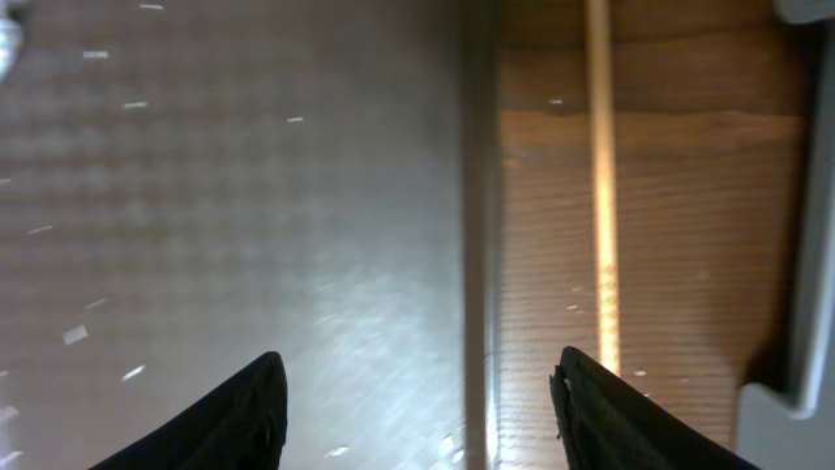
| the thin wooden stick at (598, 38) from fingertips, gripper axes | right 75 millimeters; up 72 millimeters; forward 118 millimeters |
